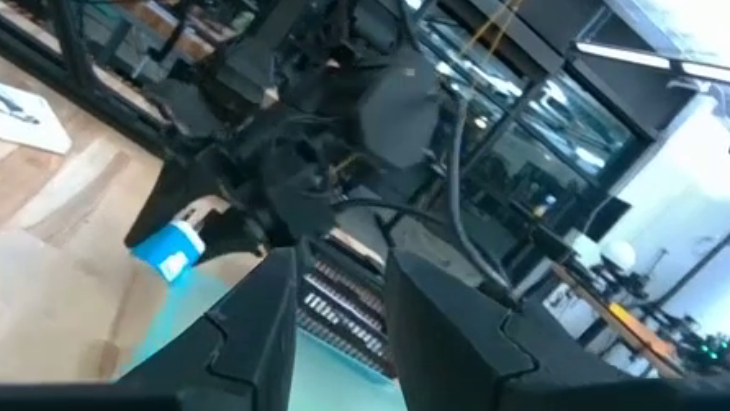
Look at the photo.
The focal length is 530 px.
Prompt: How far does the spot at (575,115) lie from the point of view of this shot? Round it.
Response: About 4.6 m

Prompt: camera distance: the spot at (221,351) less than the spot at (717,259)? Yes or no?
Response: Yes

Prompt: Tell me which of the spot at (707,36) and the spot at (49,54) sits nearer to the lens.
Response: The spot at (49,54)

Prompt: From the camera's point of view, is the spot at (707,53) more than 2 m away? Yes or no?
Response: Yes

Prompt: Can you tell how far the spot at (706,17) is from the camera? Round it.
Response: About 3.7 m

